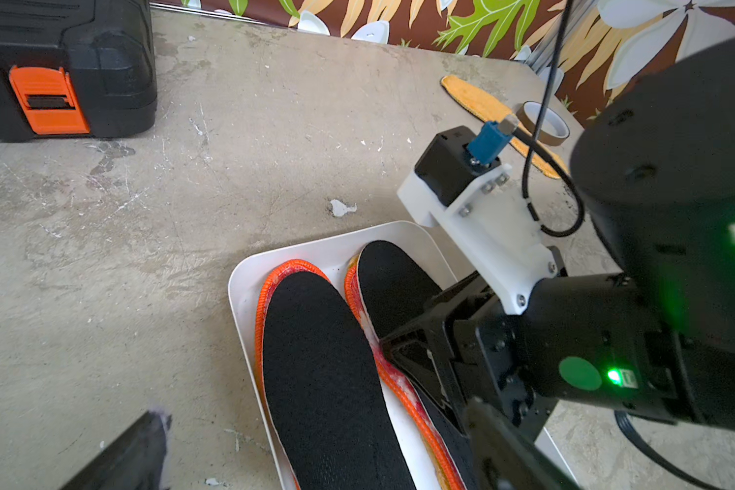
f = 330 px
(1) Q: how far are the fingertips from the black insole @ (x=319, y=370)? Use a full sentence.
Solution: Measured at the fingertips, my distance to the black insole @ (x=319, y=370) is 13.1 centimetres.
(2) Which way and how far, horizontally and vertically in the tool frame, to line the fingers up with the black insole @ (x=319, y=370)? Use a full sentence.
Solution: To line the gripper up with the black insole @ (x=319, y=370) in its own frame, it should move 0.3 centimetres left and 8.5 centimetres down.
